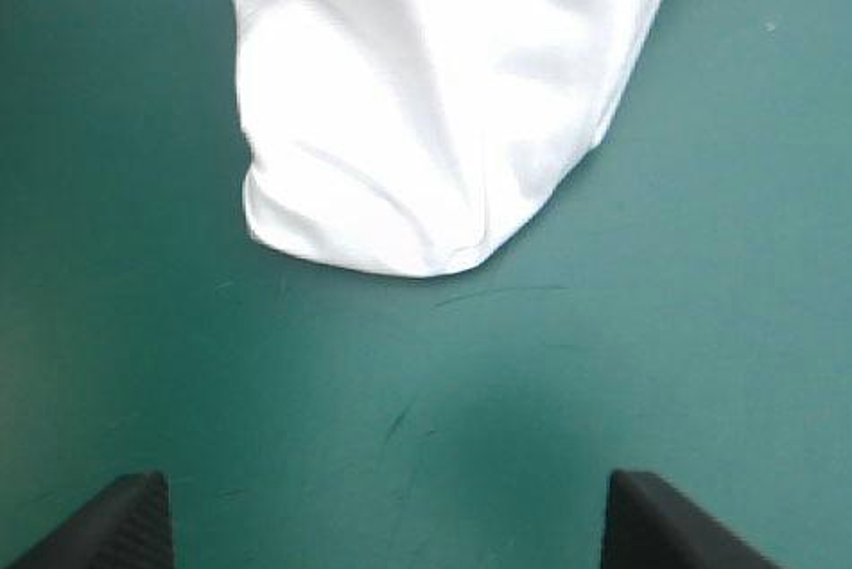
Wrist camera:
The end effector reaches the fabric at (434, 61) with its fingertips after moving 2.0 cm to the right, 4.2 cm up and 21.5 cm forward.
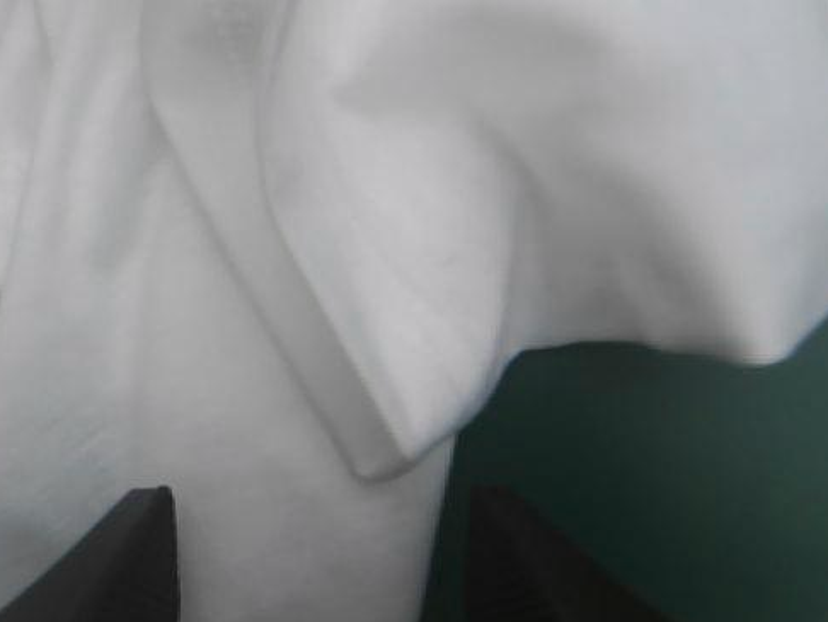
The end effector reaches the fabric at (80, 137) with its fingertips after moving 4.0 cm to the left, 5.2 cm up and 4.4 cm forward.
